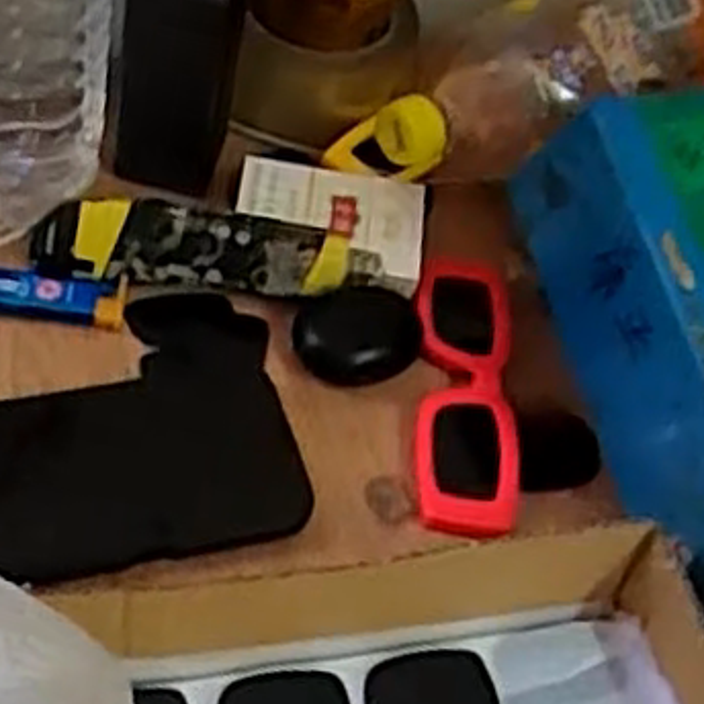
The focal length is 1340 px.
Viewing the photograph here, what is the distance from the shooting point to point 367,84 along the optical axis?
68.7 cm

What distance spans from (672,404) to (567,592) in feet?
0.271

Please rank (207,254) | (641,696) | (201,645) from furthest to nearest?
(207,254), (641,696), (201,645)

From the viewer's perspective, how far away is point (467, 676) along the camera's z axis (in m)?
0.515

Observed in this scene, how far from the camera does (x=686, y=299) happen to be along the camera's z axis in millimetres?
516

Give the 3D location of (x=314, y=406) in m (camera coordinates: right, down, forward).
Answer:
(-0.017, 0.024, 0.602)

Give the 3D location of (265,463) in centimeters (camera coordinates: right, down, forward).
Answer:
(-3.6, 4.6, 55.8)

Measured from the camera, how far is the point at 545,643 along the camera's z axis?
52.9 centimetres

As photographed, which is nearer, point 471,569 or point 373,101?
point 471,569

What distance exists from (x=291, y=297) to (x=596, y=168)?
155 mm

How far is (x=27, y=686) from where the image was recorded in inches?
8.42

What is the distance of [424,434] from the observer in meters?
0.587

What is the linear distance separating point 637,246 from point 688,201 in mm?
31

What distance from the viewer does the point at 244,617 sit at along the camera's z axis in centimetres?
46.9

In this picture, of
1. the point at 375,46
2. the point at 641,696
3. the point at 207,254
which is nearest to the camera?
the point at 641,696

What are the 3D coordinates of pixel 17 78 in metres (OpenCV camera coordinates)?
(-0.142, -0.116, 0.552)

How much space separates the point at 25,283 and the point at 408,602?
225 mm

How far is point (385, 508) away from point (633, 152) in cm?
17.7

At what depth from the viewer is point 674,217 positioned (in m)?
0.528

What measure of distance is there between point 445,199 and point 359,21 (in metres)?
0.104

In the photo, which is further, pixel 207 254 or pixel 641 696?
pixel 207 254

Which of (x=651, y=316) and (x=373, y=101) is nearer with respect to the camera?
(x=651, y=316)

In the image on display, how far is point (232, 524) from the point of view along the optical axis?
0.542 meters
